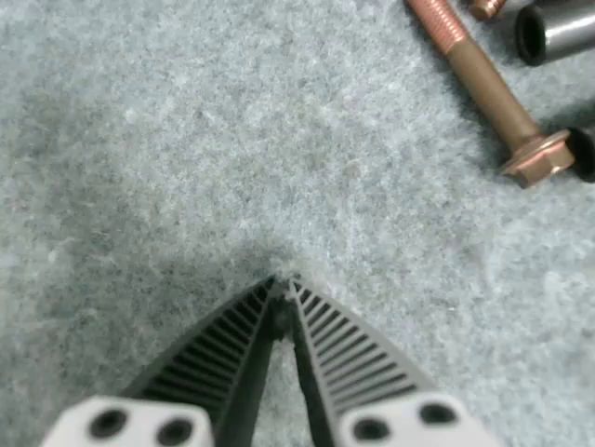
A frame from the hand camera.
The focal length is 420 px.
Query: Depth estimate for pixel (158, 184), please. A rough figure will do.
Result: 5 in
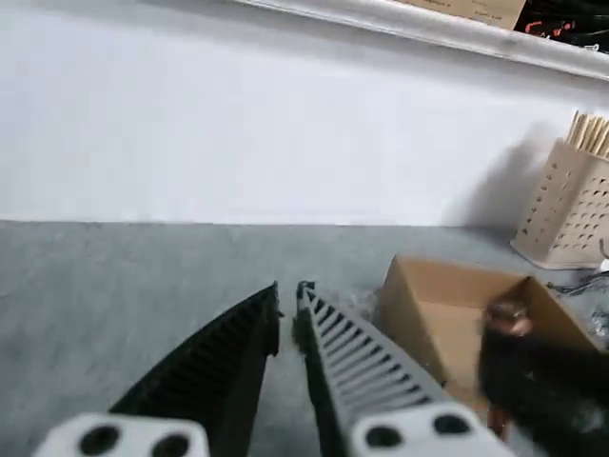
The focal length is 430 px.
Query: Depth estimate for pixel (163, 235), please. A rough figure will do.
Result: 18 in
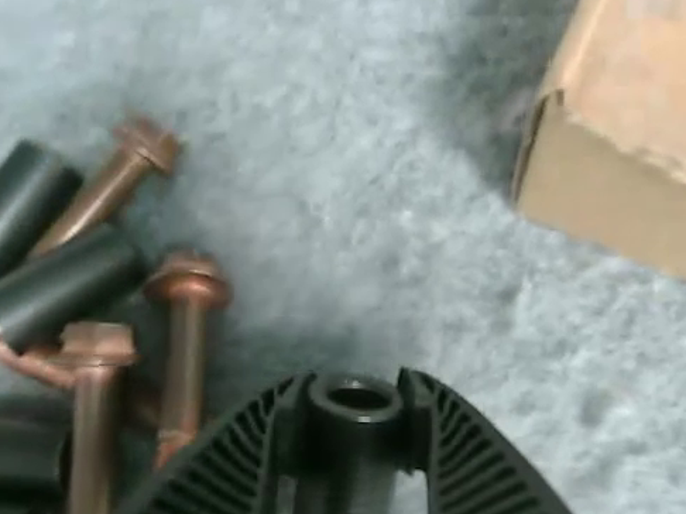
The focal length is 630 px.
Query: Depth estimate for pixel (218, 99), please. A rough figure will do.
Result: 7 in
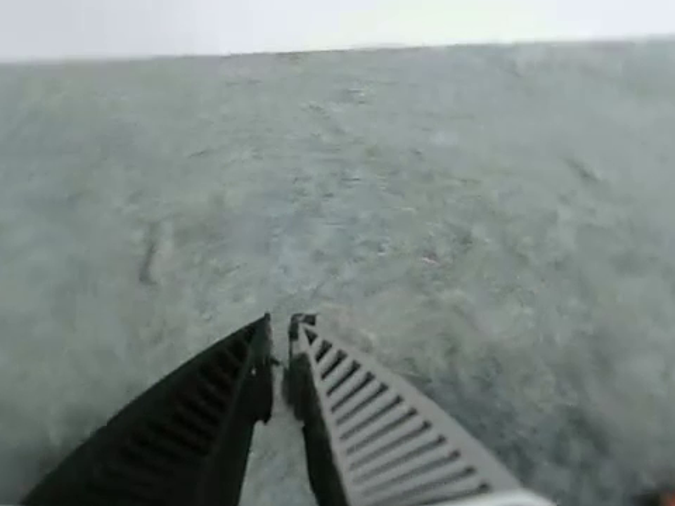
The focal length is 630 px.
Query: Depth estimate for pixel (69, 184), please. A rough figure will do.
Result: 13 in
